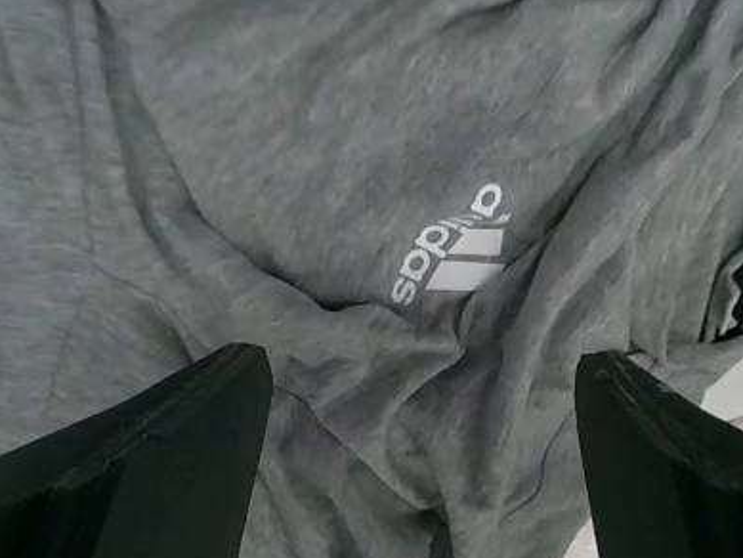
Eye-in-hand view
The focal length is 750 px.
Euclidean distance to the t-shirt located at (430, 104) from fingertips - 96 mm
